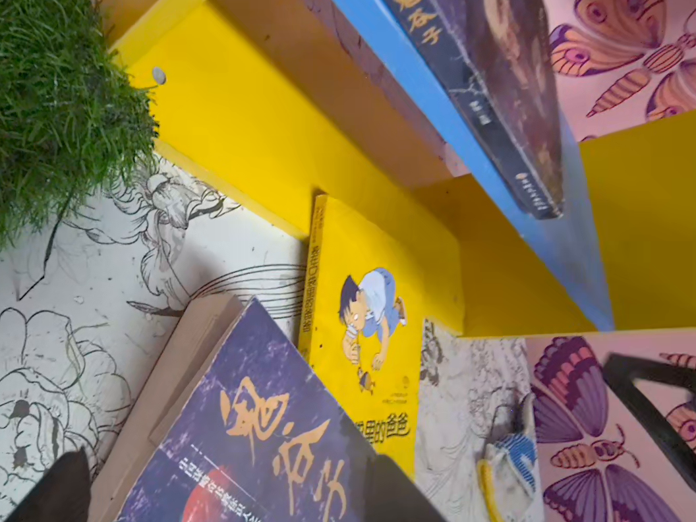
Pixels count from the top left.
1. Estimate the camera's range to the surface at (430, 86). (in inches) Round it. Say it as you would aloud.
eight inches
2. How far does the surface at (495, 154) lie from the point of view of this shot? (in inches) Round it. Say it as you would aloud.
nine inches
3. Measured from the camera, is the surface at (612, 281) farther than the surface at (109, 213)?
yes
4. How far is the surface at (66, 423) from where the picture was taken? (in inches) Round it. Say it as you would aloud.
seven inches
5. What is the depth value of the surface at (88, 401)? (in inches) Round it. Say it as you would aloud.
seven inches
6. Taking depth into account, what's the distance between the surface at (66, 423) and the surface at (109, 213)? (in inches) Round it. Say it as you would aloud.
four inches
